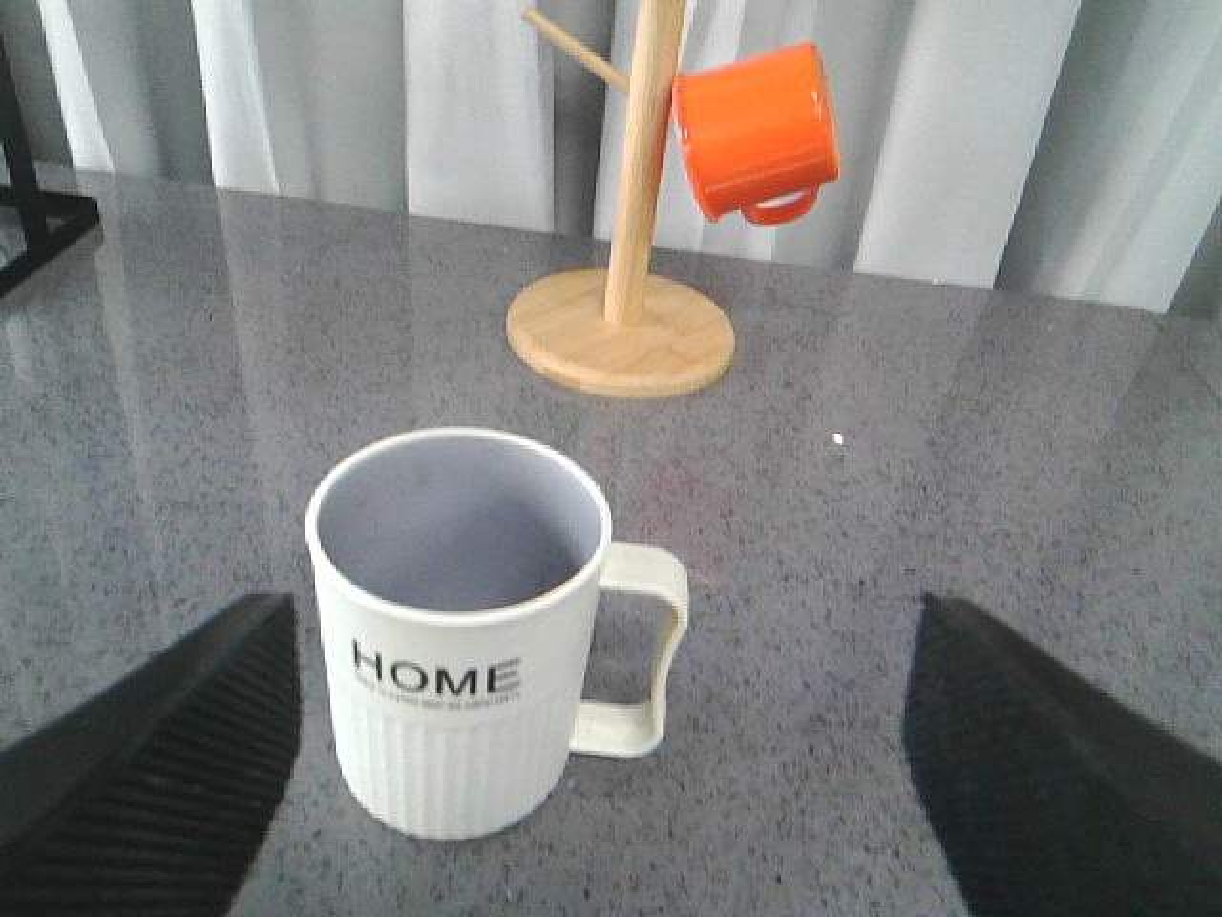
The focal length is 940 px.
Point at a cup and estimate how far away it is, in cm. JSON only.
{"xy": [468, 619], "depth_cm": 22.7}
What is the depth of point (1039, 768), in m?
0.081
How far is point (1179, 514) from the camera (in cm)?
45.4
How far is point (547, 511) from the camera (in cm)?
29.3
